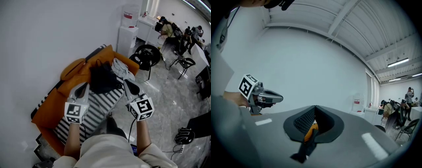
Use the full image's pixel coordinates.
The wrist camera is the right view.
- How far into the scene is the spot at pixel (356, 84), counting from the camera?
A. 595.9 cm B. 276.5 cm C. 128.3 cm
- C
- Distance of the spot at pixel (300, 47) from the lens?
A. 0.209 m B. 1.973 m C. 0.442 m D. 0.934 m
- D
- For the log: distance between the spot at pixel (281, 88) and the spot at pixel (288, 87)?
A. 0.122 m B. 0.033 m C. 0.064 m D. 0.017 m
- A
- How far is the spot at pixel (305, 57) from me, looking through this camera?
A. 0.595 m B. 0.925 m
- B
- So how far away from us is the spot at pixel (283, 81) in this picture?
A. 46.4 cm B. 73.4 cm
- B
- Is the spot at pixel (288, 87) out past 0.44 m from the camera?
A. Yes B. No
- A
